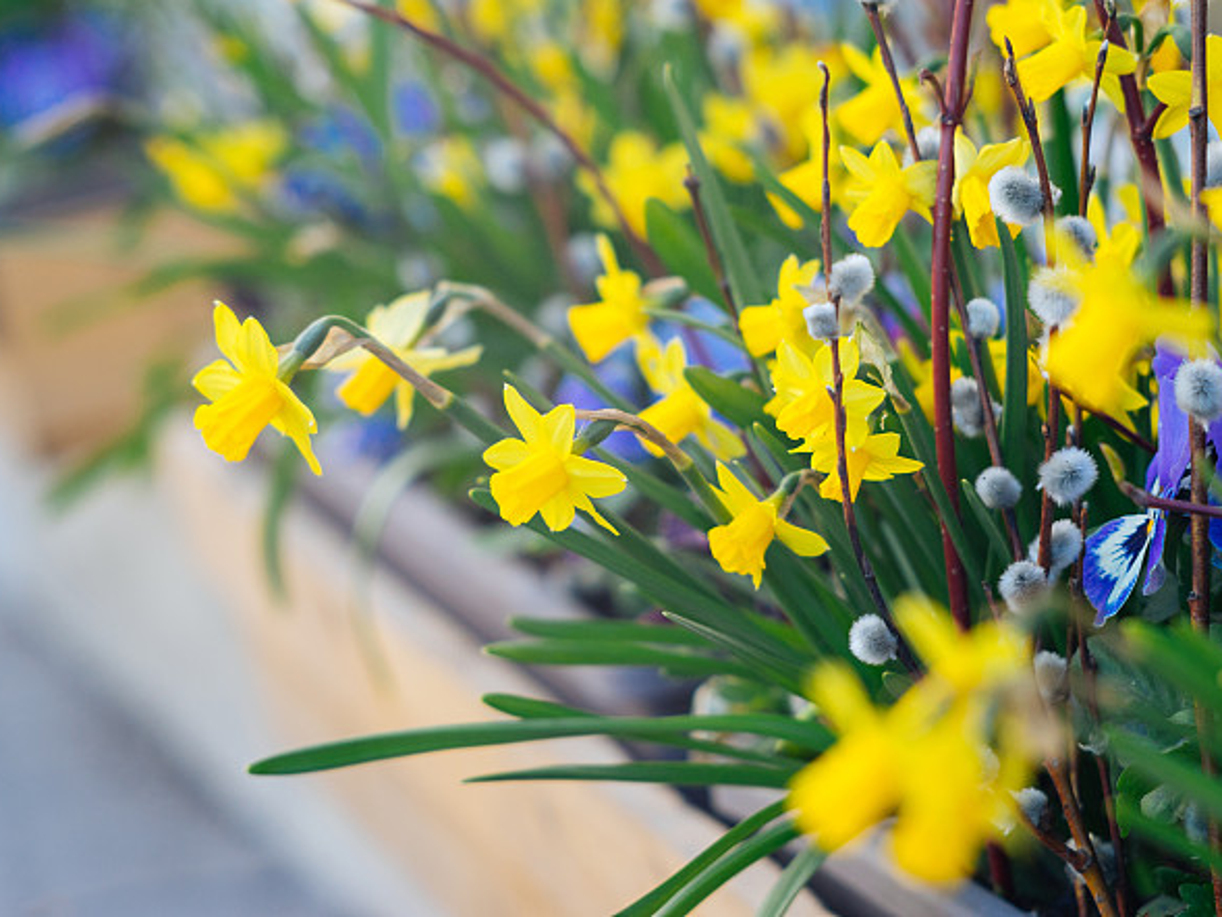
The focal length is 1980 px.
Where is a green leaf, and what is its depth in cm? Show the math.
Position in the image: (534, 731)
Endpoints: (252, 764), (820, 727)
Size in the image = √((820 − 252)² + (764 − 727)²) = 569 px
Physical size ≈ 17.5 cm
Distance = focal length × physical size ÷ size in the image = 1980 × 17.5 ÷ 569 = 60.9 cm
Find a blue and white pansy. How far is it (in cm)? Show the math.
Position in the image: (1150, 528)
Endpoints: (1102, 623), (1179, 357)
Size in the image = √((1179 − 1102)² + (623 − 357)²) = 277 px
Physical size ≈ 8.3 cm
Distance = focal length × physical size ÷ size in the image = 1980 × 8.3 ÷ 277 = 59.3 cm
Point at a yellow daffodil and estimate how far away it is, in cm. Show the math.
Position in the image: (922, 749)
Endpoints: (835, 849), (994, 623)
Size in the image = √((994 − 835)² + (849 − 623)²) = 276 px
Physical size ≈ 5.7 cm
Distance = focal length × physical size ÷ size in the image = 1980 × 5.7 ÷ 276 = 40.9 cm
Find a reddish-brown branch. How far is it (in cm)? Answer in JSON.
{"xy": [368, 11], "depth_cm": 71.5}
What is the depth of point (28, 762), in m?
1.73
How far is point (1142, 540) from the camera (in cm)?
60.2
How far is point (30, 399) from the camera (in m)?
1.76
